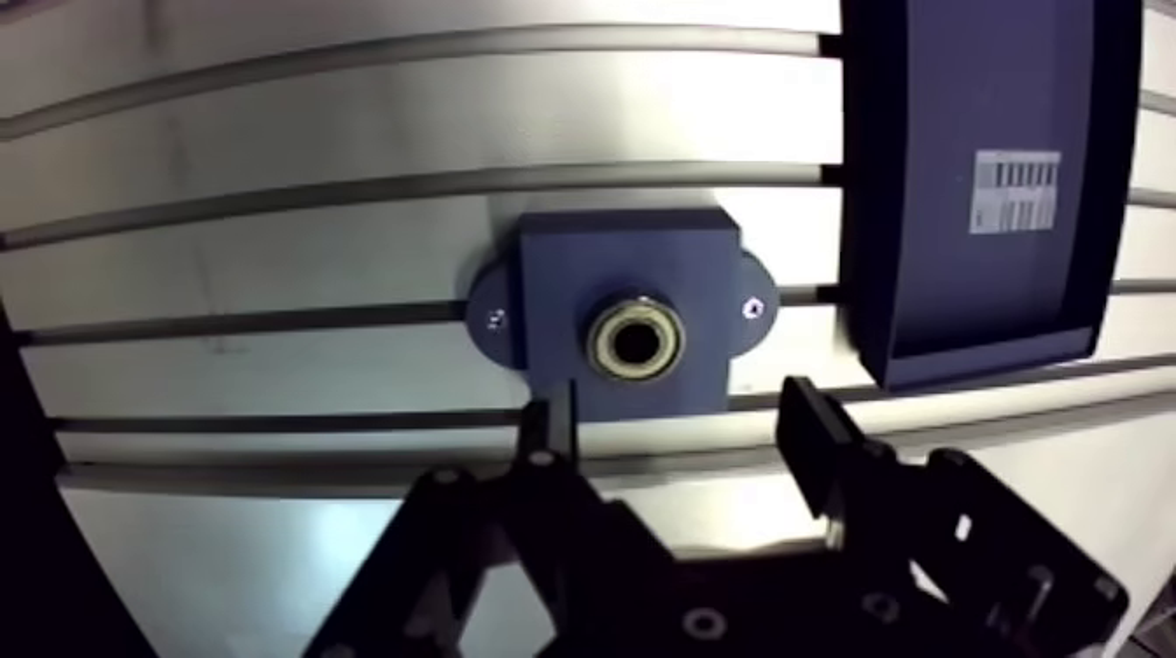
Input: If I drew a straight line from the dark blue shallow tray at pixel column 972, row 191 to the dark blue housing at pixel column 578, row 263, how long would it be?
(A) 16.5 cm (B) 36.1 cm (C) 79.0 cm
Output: (A)
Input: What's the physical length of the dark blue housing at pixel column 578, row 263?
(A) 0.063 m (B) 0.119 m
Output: (B)
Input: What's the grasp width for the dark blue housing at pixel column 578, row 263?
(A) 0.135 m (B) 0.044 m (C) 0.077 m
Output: (C)
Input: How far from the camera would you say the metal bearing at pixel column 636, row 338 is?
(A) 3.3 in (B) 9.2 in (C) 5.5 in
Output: (B)
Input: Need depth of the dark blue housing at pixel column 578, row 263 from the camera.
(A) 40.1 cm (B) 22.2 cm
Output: (B)
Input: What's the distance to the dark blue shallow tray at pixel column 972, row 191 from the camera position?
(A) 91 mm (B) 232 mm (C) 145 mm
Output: (B)
